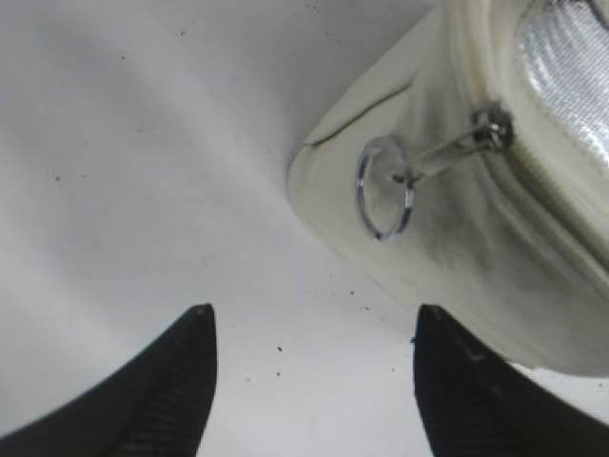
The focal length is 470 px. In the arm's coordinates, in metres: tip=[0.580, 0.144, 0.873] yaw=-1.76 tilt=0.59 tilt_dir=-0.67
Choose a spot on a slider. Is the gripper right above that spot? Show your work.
Slider: pixel (492, 129)
Going straight down, the gripper lands at: (246, 319)
Offset right in the image ~ 0.030 m
Offset up in the image ~ 0.052 m
Image right, in the arm's axes = (cos(yaw), sin(yaw)) = (cos(-1.76), sin(-1.76)) = (-0.188, -0.982)
Image up, in the arm's axes = (-sin(yaw), cos(yaw)) = (0.982, -0.188)
Move = offset right * image right + offset up * image up = 0.030 * (-0.188, -0.982) + 0.052 * (0.982, -0.188) = (0.045, -0.039) m
New position = tip + move = (0.580, 0.144) + (0.045, -0.039) = (0.625, 0.105) m
Distance to move = sqrt(0.045**2 + (-0.039)**2) = 0.060 m
Lined up (within 0.02 m)? 0.060 >= 0.02, so no
